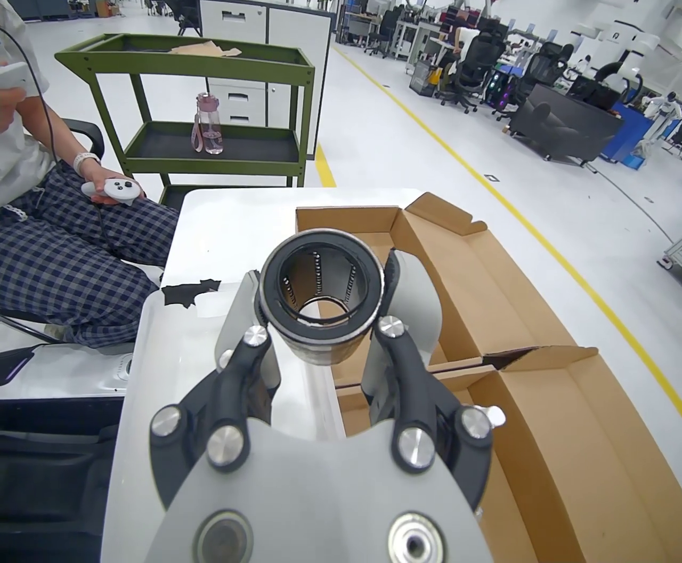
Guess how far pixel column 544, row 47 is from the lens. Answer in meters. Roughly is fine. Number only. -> 2.90
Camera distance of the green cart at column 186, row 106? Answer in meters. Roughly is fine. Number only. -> 2.33
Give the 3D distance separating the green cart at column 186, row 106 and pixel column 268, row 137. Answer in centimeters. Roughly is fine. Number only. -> 180
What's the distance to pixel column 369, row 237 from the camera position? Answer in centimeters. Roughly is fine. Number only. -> 54
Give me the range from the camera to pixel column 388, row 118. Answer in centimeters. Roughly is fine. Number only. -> 291
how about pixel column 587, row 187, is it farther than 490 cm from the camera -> no
